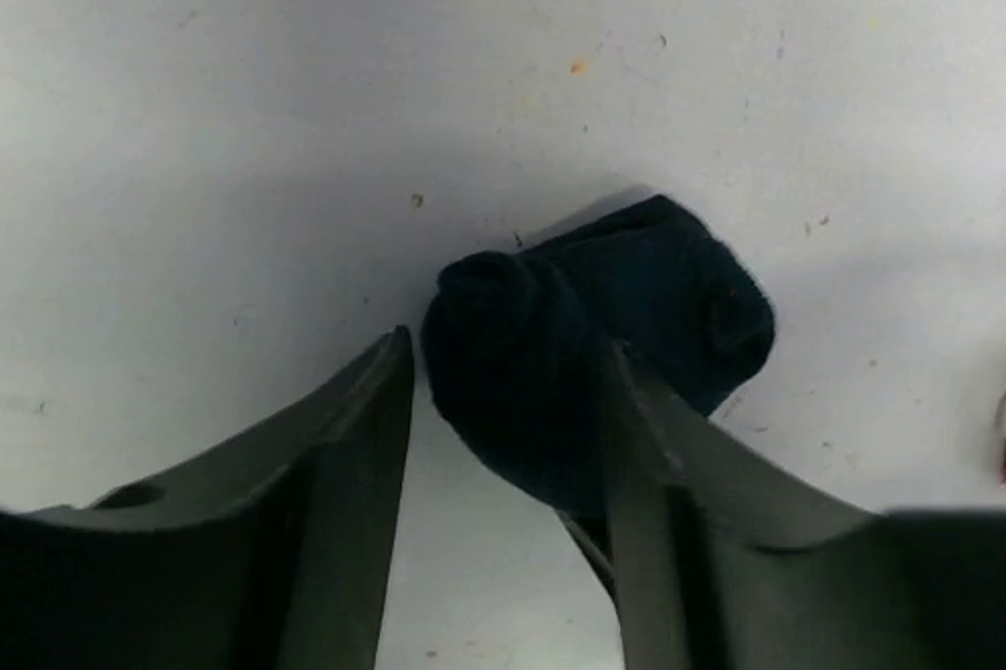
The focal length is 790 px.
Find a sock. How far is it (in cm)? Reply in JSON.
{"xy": [516, 331], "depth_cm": 15.2}
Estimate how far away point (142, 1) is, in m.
0.12
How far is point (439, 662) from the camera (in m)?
0.21
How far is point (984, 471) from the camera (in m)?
0.34
